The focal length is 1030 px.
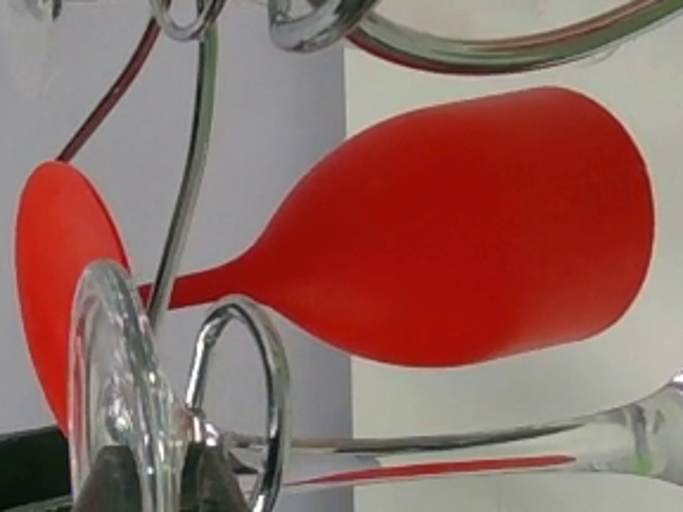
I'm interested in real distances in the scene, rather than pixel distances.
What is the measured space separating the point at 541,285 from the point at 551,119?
0.05 m

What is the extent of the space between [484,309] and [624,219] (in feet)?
0.17

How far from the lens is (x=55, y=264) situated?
0.841 ft

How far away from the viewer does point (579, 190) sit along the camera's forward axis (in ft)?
1.01

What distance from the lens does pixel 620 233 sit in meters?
0.32

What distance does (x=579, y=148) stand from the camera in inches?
12.39

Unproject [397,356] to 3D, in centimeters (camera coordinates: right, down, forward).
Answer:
(1.5, 3.0, 30.2)

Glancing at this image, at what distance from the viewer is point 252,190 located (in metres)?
0.87

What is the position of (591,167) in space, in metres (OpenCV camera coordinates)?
(0.070, -0.025, 0.313)

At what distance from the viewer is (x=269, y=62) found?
877 millimetres

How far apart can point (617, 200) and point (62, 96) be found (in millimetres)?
579

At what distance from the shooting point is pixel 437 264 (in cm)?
29.0

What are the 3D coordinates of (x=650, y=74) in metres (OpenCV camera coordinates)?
(0.155, -0.091, 0.562)

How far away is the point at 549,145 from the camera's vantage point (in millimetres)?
311

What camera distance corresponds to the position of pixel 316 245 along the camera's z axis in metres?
0.28
